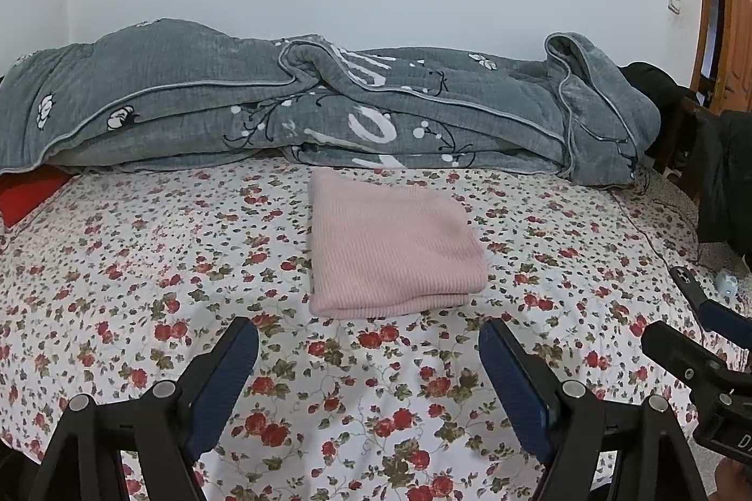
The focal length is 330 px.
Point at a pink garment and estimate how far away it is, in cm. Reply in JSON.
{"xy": [389, 249], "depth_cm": 36.0}
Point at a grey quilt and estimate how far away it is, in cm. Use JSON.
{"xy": [166, 92], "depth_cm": 49.5}
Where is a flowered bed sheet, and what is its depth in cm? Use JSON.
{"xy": [363, 431], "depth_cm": 24.9}
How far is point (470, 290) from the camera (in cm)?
33.3
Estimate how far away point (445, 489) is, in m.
0.218
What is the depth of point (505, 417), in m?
0.257
